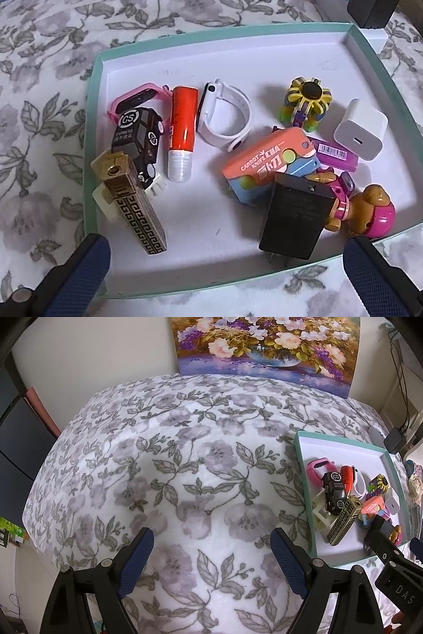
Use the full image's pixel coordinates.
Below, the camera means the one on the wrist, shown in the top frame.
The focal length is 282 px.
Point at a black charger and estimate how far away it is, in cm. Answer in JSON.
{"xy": [297, 215], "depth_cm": 17.4}
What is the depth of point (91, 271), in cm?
8.9
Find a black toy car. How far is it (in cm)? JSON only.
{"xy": [135, 133], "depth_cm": 19.0}
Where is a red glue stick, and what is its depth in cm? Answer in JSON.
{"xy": [183, 129], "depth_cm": 21.6}
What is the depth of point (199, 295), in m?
0.191
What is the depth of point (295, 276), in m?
0.197
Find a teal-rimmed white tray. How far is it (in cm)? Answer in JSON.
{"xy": [390, 94], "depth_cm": 25.3}
